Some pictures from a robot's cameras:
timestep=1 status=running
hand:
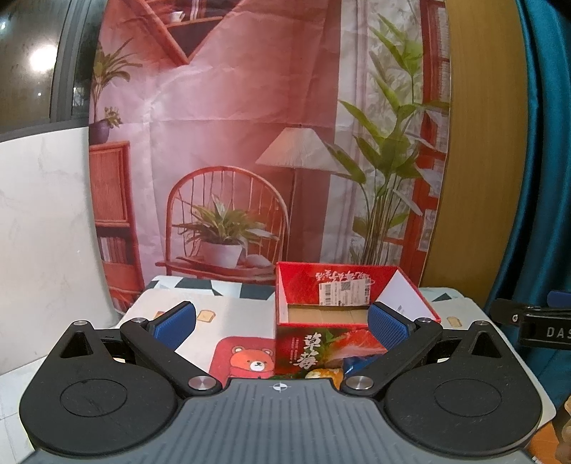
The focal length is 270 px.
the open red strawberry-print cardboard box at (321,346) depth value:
42 centimeters
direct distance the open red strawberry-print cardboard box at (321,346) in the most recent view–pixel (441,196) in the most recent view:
67 centimeters
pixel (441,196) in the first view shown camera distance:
77 centimeters
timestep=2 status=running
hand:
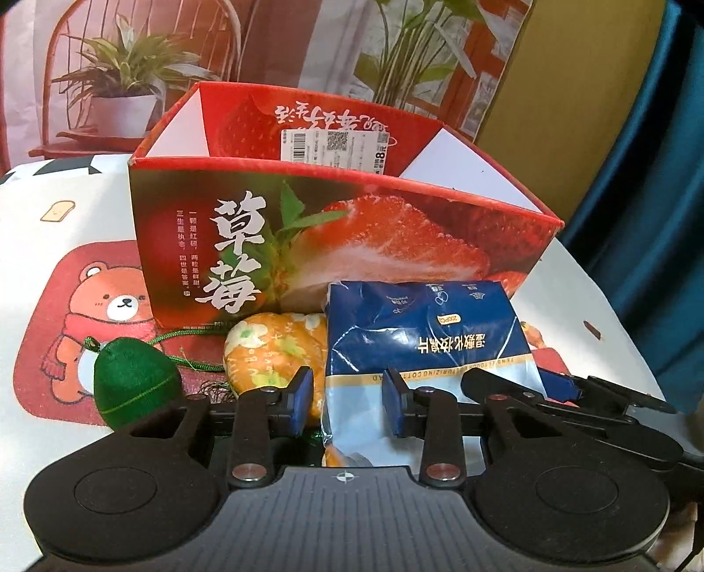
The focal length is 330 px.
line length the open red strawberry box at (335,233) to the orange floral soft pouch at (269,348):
7 centimeters
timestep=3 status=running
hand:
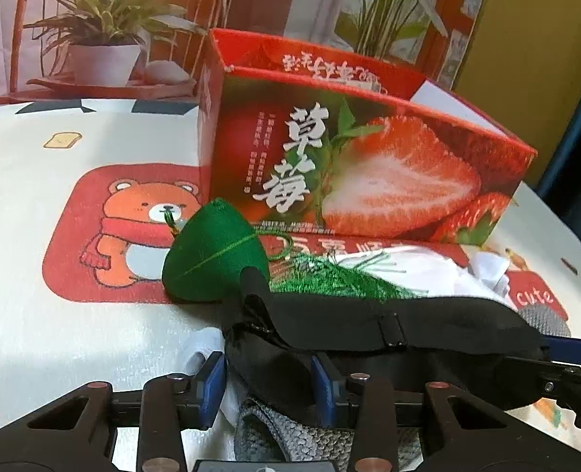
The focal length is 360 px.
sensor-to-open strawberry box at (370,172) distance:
27 centimeters
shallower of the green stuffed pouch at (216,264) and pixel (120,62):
the green stuffed pouch at (216,264)
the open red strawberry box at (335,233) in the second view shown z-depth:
18 centimeters
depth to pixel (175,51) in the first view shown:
63 centimeters
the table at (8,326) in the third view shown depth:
16 centimeters
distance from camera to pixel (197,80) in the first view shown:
67 centimeters
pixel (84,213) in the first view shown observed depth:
92 centimeters
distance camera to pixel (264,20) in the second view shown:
38 centimeters
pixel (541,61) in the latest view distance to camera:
57 centimeters
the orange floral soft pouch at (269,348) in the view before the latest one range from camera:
17 centimeters
